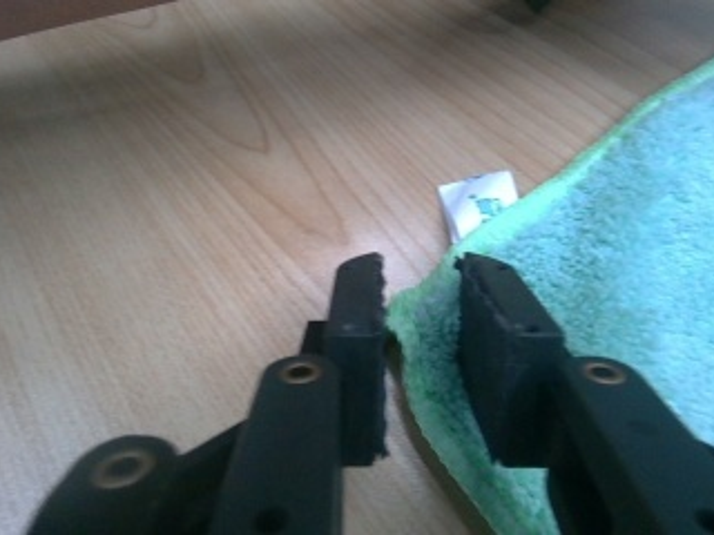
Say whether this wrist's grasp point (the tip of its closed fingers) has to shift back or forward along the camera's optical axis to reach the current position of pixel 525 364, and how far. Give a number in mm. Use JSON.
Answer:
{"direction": "back", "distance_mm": 43}

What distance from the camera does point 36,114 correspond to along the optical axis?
6.04 inches

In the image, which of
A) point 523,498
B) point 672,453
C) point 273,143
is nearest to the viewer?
point 672,453

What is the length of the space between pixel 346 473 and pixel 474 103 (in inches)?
4.50

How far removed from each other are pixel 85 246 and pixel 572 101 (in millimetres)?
148

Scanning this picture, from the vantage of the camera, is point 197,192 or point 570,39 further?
point 570,39

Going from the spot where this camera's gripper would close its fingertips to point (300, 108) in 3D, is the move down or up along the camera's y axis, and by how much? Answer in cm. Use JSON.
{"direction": "up", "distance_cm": 5.6}

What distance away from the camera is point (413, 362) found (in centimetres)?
8.9

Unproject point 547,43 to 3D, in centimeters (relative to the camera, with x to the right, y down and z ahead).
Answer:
(6.7, -7.8, 16.5)

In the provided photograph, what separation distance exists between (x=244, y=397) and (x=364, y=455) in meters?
0.04

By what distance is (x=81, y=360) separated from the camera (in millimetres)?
112

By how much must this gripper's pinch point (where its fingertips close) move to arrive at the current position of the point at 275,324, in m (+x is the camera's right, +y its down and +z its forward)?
(-0.033, 0.007, 0.004)

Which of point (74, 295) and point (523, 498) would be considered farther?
point (74, 295)

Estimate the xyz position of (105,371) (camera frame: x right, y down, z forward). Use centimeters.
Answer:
(-5.6, 2.3, 11.1)

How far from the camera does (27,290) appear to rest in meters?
0.12

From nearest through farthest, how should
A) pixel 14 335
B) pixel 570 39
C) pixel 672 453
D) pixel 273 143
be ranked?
pixel 672 453 → pixel 14 335 → pixel 273 143 → pixel 570 39

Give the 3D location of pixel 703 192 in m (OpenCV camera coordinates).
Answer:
(0.088, -0.019, 0.118)

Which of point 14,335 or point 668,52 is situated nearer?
point 14,335

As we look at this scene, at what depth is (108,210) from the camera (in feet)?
0.44

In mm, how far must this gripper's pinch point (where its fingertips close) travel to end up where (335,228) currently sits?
31

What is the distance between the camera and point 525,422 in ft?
0.23

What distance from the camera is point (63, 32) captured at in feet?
0.57

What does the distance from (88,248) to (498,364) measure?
0.354 feet

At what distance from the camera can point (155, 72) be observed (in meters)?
0.16

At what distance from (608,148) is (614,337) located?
0.234 ft

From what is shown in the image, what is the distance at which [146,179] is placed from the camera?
0.14 m

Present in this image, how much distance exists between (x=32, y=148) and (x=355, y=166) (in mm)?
95
